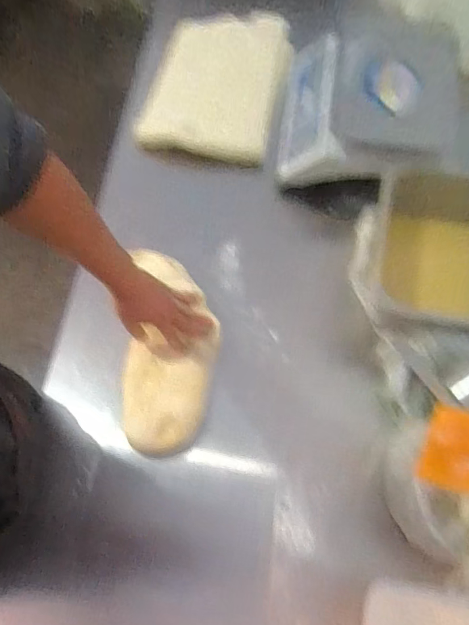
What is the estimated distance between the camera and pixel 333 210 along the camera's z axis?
987 millimetres

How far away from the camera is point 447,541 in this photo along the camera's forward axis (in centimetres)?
51.8

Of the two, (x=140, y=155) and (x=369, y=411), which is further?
(x=140, y=155)

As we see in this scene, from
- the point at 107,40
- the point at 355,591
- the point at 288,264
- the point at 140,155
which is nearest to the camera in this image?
the point at 355,591

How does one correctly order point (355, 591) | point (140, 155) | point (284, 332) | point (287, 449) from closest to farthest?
point (355, 591)
point (287, 449)
point (284, 332)
point (140, 155)

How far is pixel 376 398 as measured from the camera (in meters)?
0.728

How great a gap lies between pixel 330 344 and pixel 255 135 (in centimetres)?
48.8

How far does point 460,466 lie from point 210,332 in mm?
443

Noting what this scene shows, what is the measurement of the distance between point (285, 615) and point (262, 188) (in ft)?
2.760

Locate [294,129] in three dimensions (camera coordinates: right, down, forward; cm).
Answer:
(11.4, -34.4, 101.7)

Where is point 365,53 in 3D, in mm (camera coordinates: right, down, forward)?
(255, -488, 1068)

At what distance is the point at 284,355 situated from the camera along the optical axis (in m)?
0.803

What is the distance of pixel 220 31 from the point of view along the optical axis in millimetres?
1242

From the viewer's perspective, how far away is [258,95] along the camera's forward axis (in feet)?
3.613

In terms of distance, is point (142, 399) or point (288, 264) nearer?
point (142, 399)

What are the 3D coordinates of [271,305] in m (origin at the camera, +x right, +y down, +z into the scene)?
(0.067, 0.004, 0.853)

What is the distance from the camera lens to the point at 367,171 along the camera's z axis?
0.956 metres

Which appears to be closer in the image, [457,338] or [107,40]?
[457,338]

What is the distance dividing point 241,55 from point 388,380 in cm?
87.2

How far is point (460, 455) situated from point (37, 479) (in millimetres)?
656

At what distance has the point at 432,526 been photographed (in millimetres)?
532

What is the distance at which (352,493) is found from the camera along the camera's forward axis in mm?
657

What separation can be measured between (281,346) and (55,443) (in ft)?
1.480
